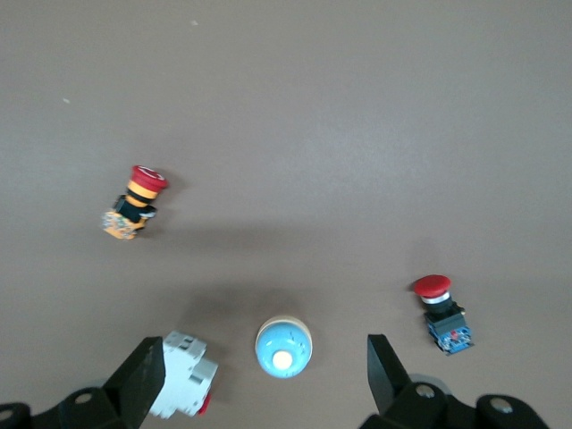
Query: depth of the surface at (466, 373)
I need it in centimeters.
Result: It's about 39.3 centimeters away.
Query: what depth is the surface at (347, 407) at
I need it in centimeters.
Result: It's 40.1 centimeters away.
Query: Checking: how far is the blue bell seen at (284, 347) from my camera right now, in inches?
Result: About 14.3 inches from the camera.
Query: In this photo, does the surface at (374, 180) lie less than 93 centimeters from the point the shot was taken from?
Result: yes
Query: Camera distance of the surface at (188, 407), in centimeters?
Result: 36.6 centimeters or so.
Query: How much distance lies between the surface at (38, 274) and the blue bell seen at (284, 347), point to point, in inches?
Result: About 11.7 inches.
